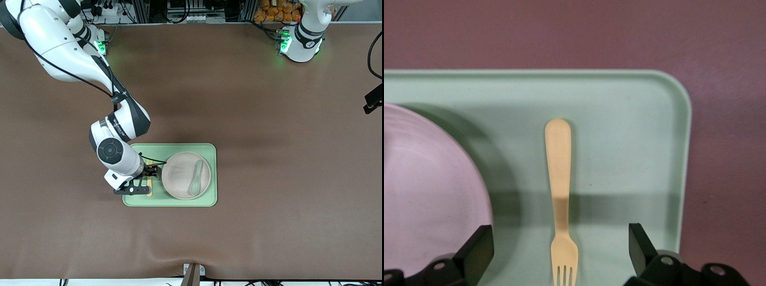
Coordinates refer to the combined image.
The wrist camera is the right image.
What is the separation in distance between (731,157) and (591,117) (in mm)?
123

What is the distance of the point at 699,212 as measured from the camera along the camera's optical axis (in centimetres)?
20.1

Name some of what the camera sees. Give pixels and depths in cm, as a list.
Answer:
- fork [560,196]: 20.0 cm

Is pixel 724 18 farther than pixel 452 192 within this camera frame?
No

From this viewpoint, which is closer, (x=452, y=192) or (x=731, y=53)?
(x=731, y=53)

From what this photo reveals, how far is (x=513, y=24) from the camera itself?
0.610 feet

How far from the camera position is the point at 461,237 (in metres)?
0.21

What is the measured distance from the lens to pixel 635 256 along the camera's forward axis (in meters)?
0.13

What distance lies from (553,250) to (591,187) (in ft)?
0.23

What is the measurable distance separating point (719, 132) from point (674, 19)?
98 millimetres

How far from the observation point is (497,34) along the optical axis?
18.8 cm

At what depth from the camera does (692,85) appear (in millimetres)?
185

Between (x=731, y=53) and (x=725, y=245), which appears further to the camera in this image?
(x=725, y=245)

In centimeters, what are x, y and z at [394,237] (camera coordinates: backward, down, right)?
(-21.6, 8.8, -17.2)

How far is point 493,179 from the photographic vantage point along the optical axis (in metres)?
0.20

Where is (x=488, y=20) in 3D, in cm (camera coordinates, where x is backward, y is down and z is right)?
(-18.7, -10.1, -7.2)

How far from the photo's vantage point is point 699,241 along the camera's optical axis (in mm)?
205

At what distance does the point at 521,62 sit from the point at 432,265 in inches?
5.96
